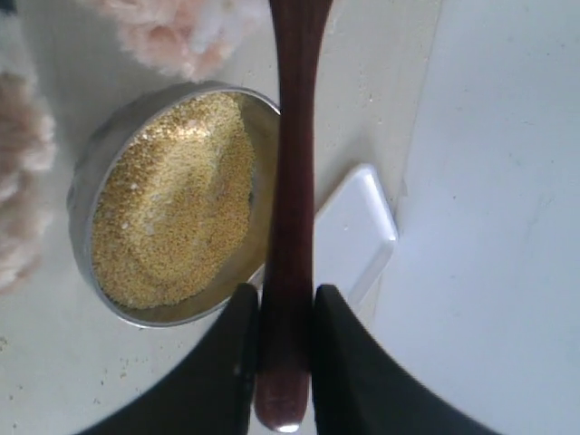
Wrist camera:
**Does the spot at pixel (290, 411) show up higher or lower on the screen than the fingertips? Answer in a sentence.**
The spot at pixel (290, 411) is lower in the camera image.

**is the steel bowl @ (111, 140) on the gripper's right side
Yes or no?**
no

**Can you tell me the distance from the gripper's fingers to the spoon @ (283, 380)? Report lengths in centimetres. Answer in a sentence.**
Right now, the spoon @ (283, 380) is 1.9 centimetres from the gripper tips.

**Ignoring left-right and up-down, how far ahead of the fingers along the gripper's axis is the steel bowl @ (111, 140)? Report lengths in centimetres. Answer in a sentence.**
For the fingertips to be even with the steel bowl @ (111, 140), the arm must advance 9.3 centimetres.

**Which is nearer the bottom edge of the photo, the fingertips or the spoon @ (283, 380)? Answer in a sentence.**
The spoon @ (283, 380) is closer to the bottom edge than the fingertips.

